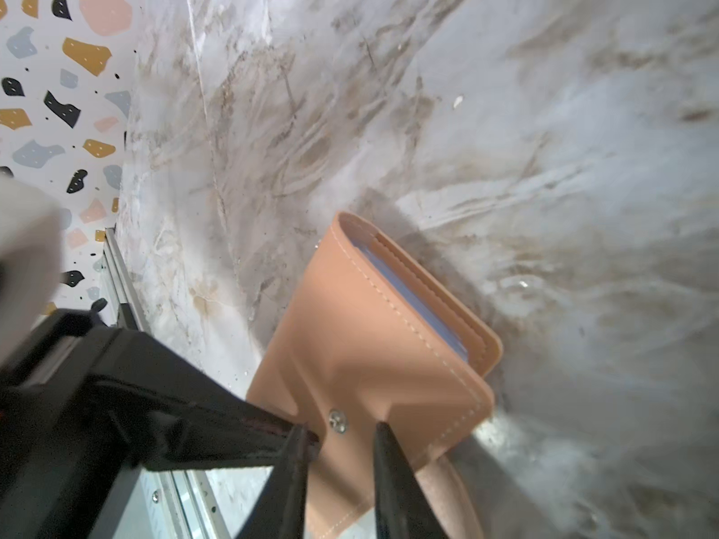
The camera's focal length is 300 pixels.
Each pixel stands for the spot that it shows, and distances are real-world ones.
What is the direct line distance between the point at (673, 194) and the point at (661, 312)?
2.4 cm
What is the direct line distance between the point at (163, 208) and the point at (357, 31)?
27.4 cm
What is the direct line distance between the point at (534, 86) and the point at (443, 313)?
6.6 cm
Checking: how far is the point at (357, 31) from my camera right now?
13.2 cm
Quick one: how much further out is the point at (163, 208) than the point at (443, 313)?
20.8 cm
